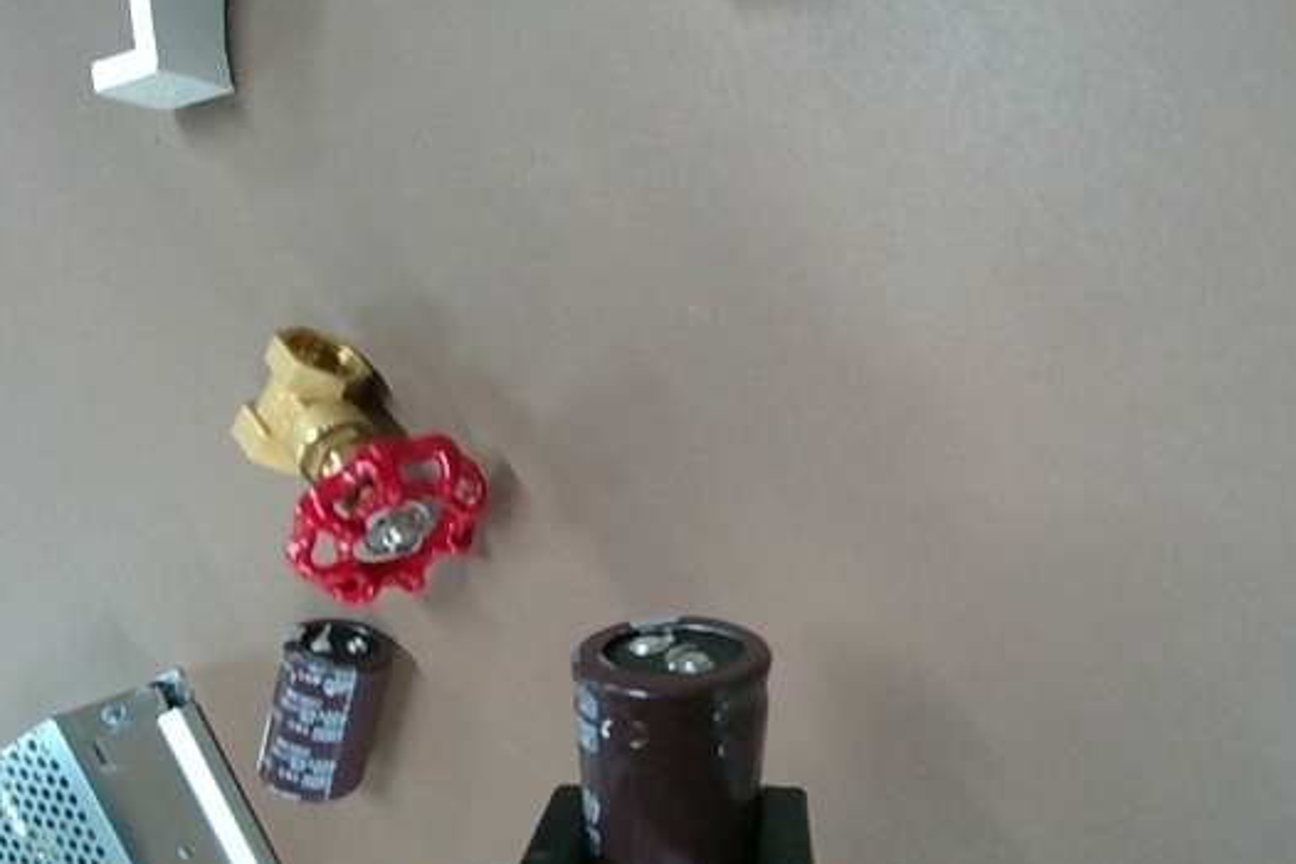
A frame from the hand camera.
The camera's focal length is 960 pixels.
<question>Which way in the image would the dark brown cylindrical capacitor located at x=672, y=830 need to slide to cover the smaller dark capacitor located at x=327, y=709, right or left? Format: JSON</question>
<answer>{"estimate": "left"}</answer>
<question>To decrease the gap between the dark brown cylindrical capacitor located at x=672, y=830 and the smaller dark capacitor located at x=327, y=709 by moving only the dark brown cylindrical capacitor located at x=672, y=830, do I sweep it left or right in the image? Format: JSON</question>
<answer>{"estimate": "left"}</answer>
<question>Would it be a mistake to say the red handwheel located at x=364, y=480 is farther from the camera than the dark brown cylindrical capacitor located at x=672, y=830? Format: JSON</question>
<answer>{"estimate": "no"}</answer>
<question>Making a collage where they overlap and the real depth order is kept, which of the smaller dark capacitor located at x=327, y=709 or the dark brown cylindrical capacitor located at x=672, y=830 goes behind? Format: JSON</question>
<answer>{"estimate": "the smaller dark capacitor"}</answer>
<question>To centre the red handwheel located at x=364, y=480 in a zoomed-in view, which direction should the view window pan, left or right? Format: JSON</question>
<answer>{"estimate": "left"}</answer>
